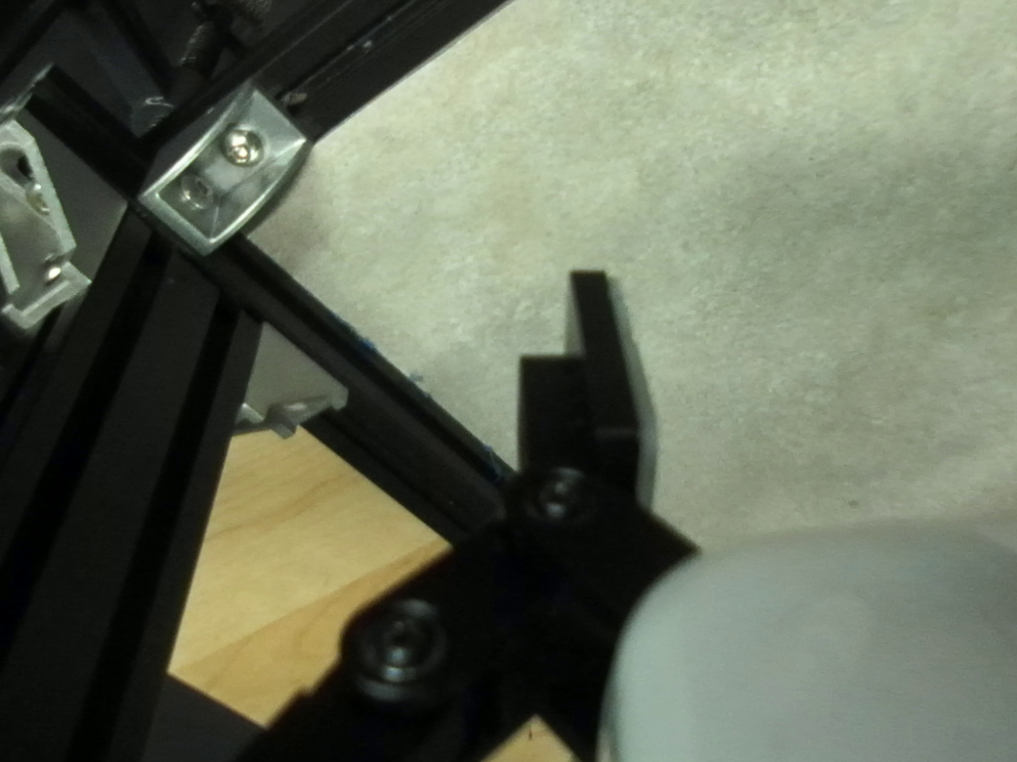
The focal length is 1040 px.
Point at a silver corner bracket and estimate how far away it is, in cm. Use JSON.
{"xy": [226, 166], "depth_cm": 22.6}
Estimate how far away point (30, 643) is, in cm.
15.1
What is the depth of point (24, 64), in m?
0.287
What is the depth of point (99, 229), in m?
0.205
